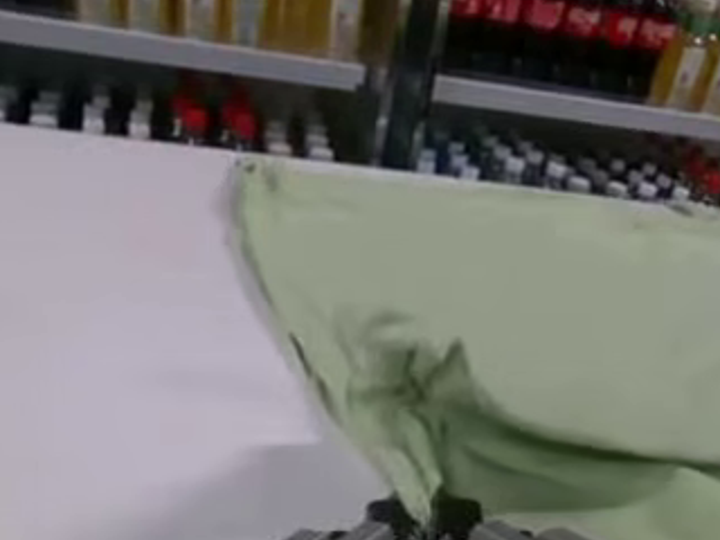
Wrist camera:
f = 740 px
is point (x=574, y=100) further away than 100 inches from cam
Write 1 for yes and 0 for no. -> 0
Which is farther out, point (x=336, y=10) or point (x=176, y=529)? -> Point (x=336, y=10).
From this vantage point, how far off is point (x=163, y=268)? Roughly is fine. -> 14 inches.
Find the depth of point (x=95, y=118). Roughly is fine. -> 47 inches.
